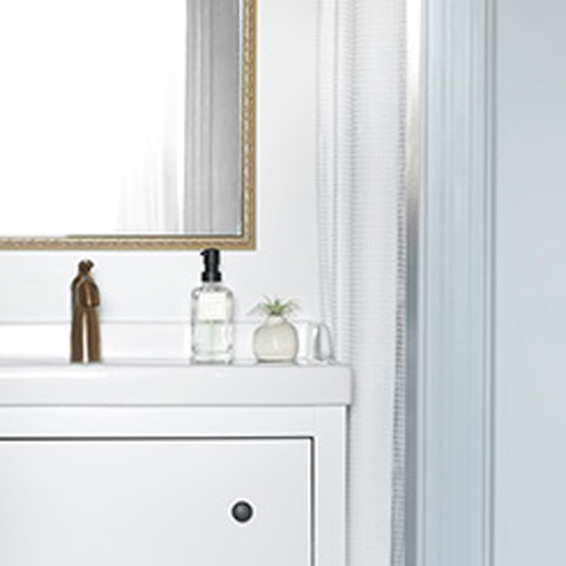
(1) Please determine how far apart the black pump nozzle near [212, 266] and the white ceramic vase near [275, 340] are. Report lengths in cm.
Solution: 15
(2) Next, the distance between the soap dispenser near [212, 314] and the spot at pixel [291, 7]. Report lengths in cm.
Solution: 54
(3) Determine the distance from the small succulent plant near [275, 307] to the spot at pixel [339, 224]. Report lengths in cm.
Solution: 20
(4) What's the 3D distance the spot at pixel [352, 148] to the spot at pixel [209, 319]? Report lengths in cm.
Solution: 38
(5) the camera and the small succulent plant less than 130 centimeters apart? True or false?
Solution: false
